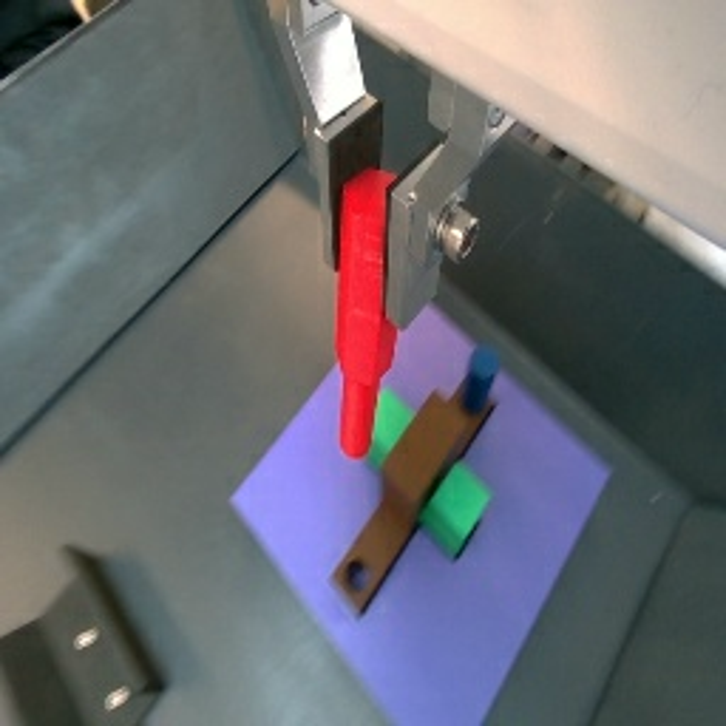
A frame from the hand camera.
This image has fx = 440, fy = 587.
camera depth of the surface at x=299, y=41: 12cm
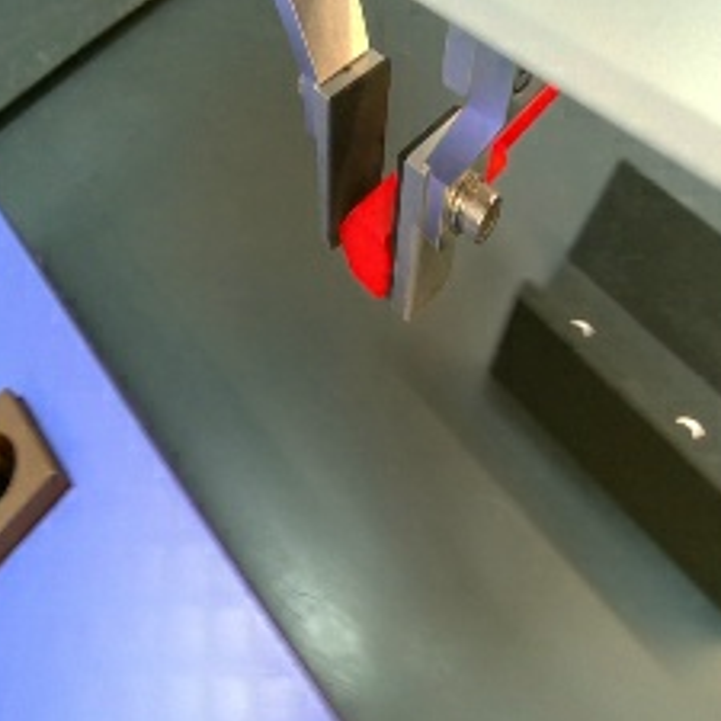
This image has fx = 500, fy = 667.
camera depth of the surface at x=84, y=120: 28cm
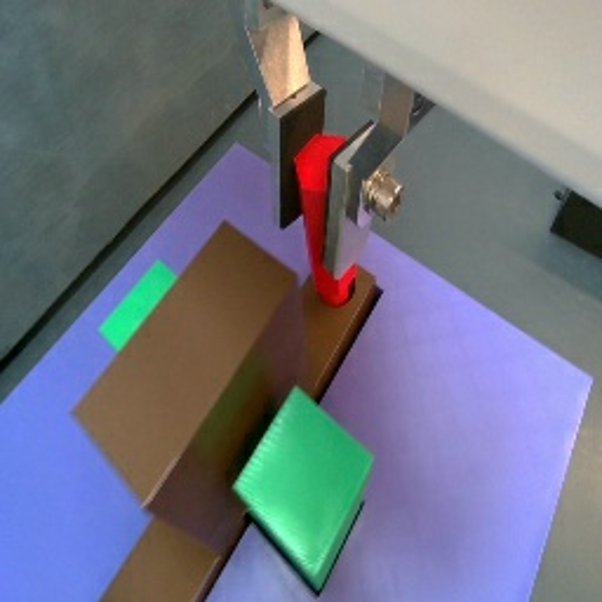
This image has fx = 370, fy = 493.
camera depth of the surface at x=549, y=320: 24cm
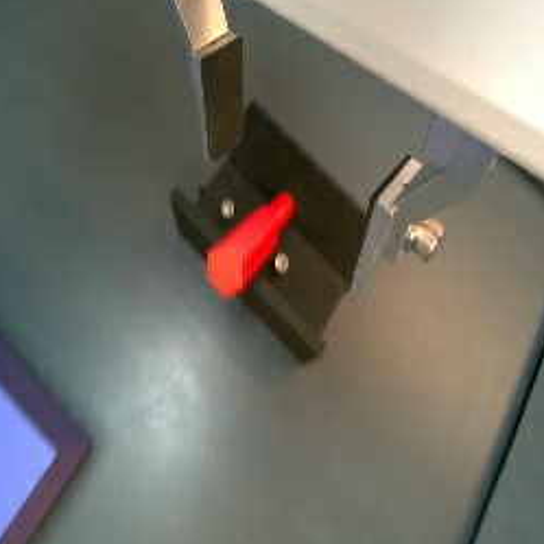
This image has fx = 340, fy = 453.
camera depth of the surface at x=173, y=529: 22cm
